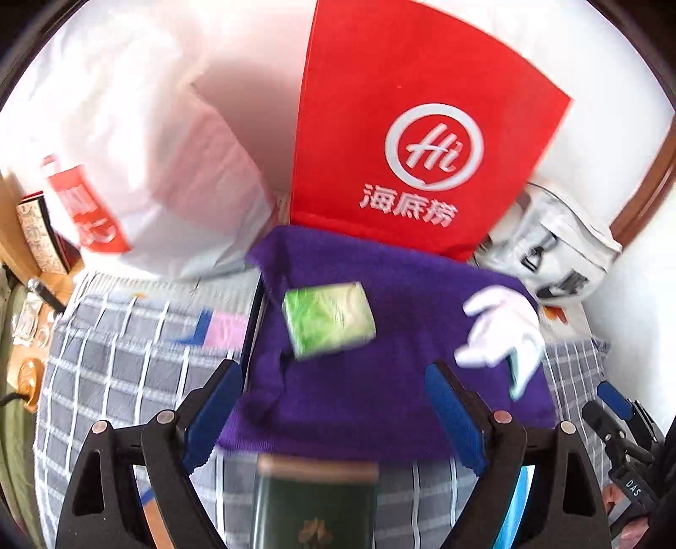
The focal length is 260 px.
**Question:** Determine whether the spot at [269, 338] is positioned at a distance of less than 90 mm from the camera.
**Answer:** nope

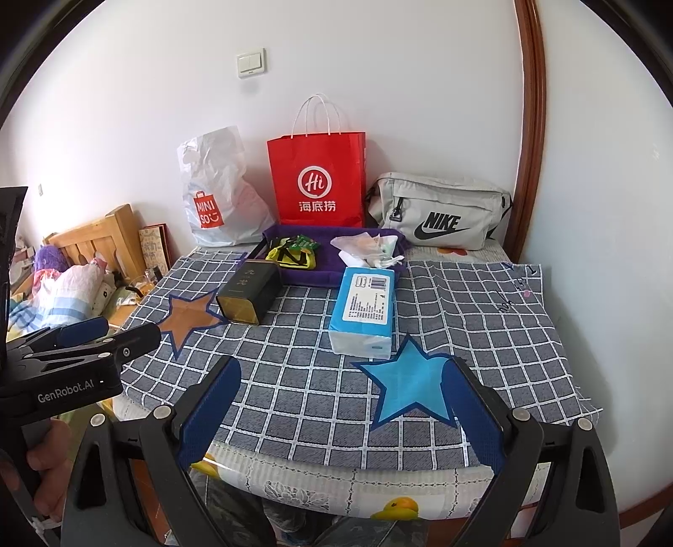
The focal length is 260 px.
**Question:** Determine whether the spot at [420, 181] is positioned at a distance of less than 1000 mm from the camera.
**Answer:** yep

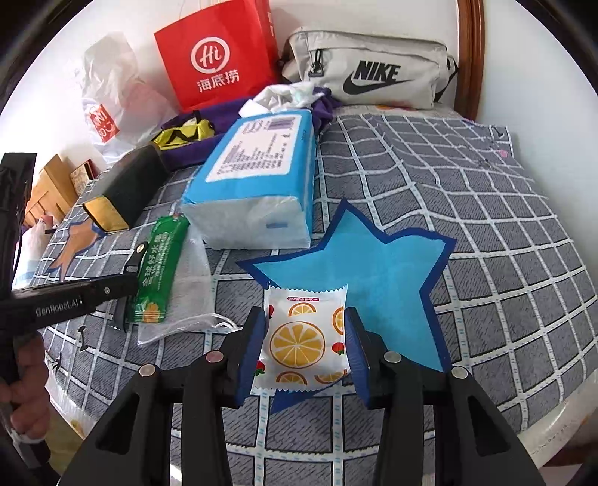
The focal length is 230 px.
**Question:** Determine whether the spot at [120, 296] is positioned at a distance of less than 100 mm from the camera.
**Answer:** nope

